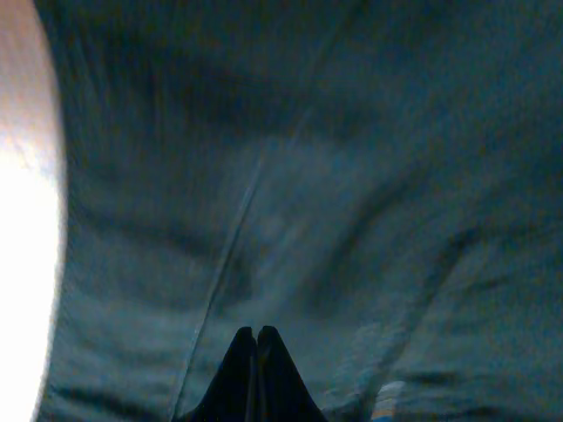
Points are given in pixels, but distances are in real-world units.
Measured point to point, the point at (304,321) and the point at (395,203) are 4.8 cm apart.
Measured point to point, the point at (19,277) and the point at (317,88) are 10.6 cm apart.
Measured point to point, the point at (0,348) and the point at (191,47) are 12.3 cm apart.
